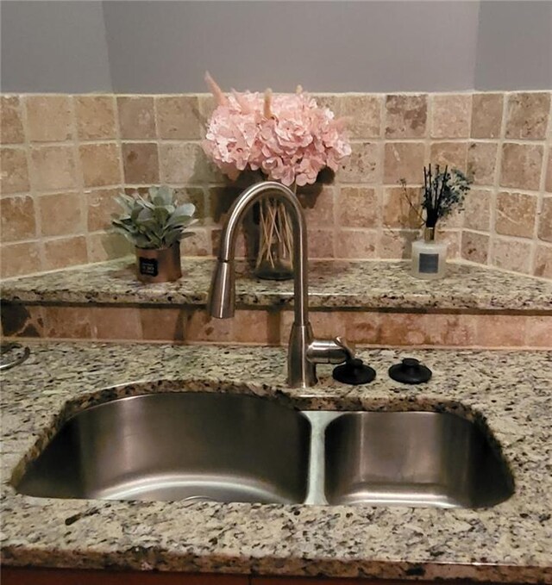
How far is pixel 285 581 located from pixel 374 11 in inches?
42.2

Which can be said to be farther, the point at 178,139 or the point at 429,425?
the point at 178,139

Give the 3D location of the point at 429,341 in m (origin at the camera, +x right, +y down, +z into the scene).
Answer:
(0.31, 0.10, 1.24)

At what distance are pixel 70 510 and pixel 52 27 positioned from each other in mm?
957

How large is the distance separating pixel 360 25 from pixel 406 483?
908mm

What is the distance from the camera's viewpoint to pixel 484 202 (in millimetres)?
1292

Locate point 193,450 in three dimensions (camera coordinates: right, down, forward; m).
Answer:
(-0.16, 0.30, 1.19)

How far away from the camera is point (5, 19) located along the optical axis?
120cm

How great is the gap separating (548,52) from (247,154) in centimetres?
60

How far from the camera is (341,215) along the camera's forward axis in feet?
4.45

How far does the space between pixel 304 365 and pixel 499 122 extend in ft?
2.09

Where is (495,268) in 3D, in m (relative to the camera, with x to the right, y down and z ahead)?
(0.47, -0.05, 1.31)

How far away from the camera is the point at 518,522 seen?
29.7 inches

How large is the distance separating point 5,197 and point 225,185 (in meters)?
0.46

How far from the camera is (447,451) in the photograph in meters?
1.07

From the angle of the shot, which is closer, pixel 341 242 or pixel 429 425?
pixel 429 425

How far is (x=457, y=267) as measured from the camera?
1.34 m

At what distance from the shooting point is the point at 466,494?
1049mm

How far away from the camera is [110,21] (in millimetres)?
1317

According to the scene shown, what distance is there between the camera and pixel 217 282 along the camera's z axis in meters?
0.98

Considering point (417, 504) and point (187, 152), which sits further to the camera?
point (187, 152)
